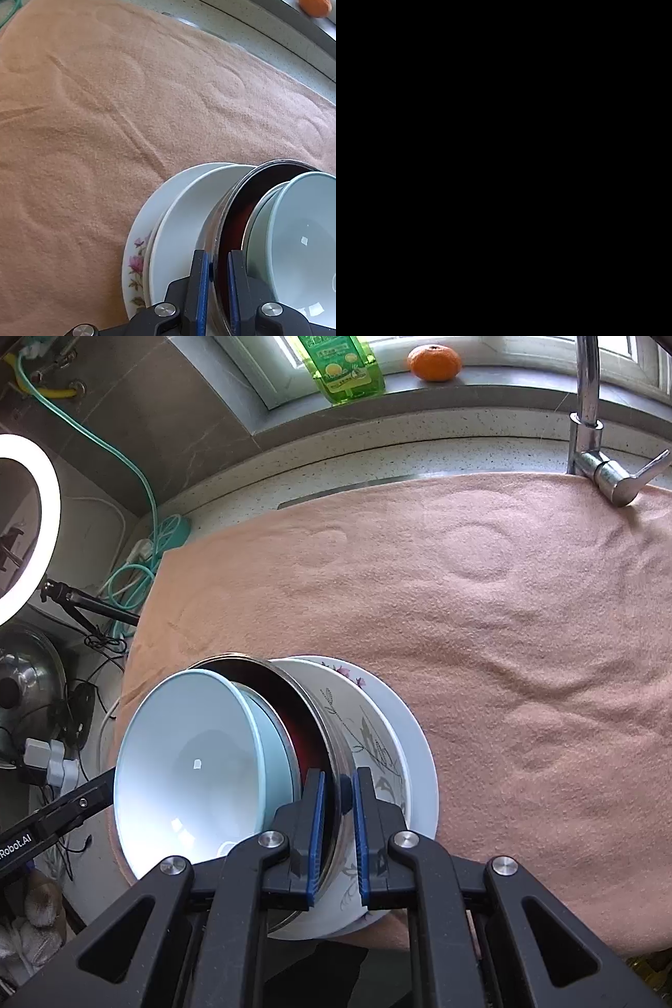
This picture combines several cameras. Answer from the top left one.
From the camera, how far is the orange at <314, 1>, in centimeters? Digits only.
40.1

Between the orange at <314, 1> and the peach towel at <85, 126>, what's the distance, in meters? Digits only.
0.497

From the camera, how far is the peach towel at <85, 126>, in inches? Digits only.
9.1

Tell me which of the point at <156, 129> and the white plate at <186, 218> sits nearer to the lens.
white plate at <186, 218>

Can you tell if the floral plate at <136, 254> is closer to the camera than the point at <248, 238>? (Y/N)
N

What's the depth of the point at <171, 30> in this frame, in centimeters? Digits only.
32.4

